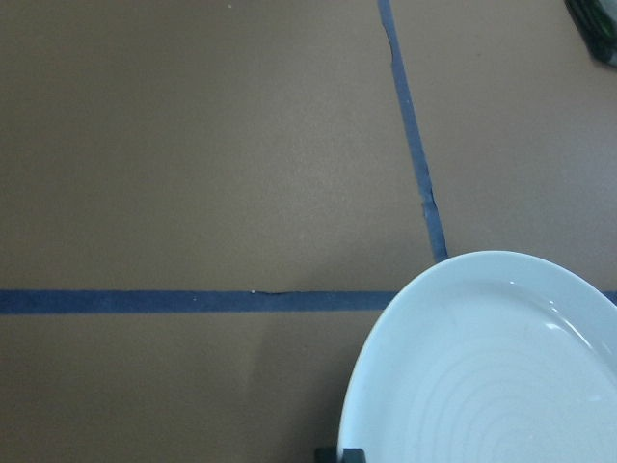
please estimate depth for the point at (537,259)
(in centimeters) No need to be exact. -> 22
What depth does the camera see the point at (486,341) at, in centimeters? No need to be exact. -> 21
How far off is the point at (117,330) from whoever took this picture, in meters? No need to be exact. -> 0.18
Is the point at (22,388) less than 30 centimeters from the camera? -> yep
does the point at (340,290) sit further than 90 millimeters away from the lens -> yep
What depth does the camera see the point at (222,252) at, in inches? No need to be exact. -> 8
